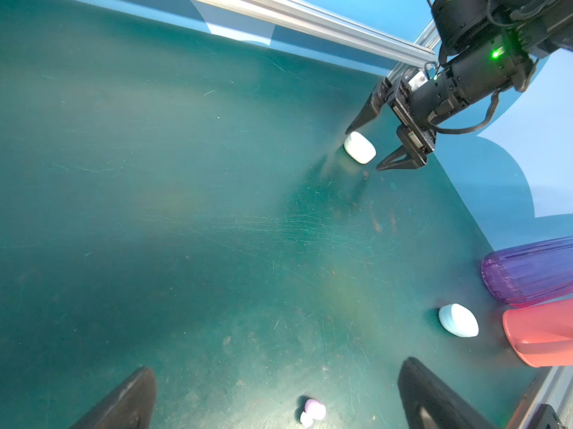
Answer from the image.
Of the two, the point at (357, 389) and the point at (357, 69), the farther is the point at (357, 69).
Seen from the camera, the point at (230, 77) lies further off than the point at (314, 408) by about 0.187 meters.
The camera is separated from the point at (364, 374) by 0.283 meters.
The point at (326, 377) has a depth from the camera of 0.259 meters.
